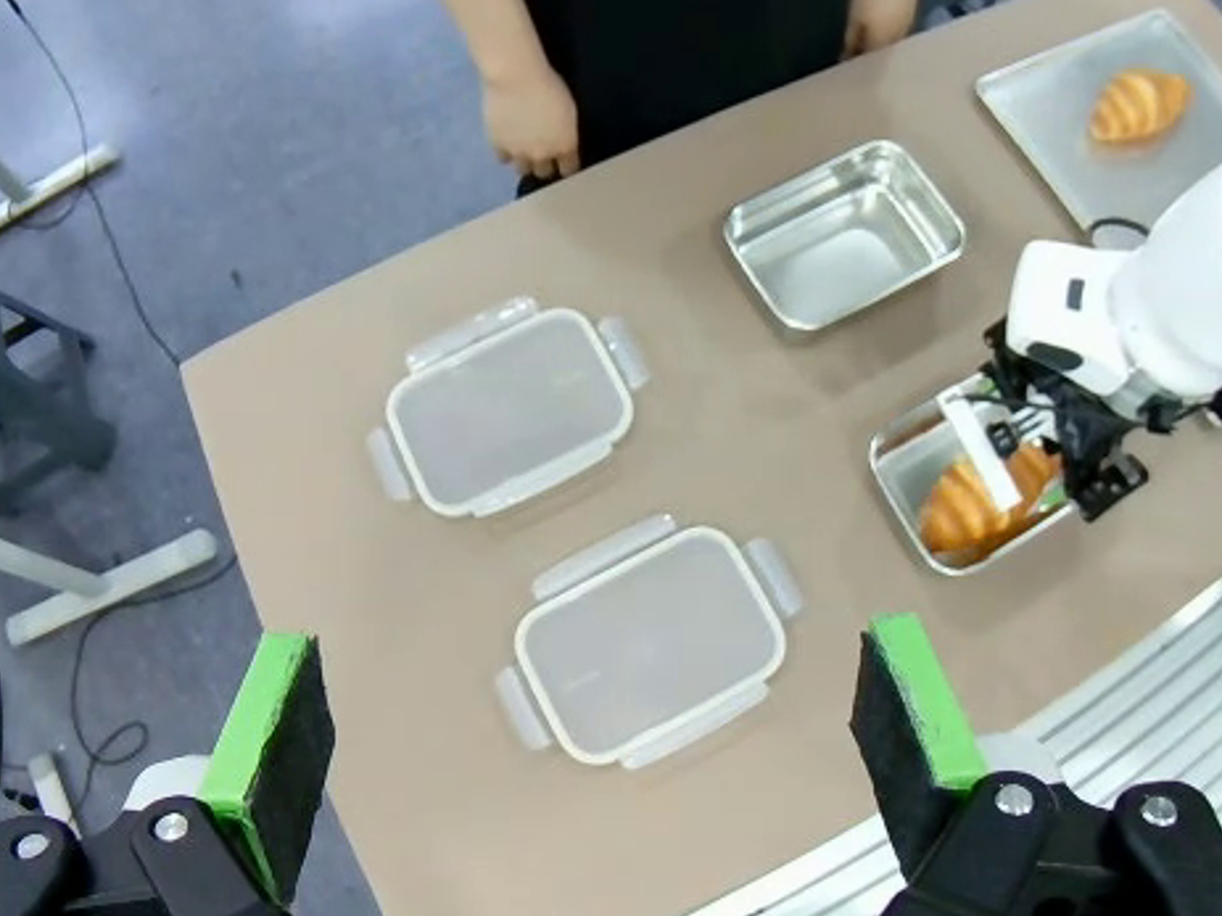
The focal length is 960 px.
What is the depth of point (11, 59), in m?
2.20
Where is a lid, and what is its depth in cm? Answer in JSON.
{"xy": [666, 634], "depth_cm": 71.1}
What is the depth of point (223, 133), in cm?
202.2
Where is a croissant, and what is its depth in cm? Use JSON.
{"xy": [1141, 104], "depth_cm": 80.7}
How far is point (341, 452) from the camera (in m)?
0.78
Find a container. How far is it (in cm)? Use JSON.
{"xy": [837, 238], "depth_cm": 82.4}
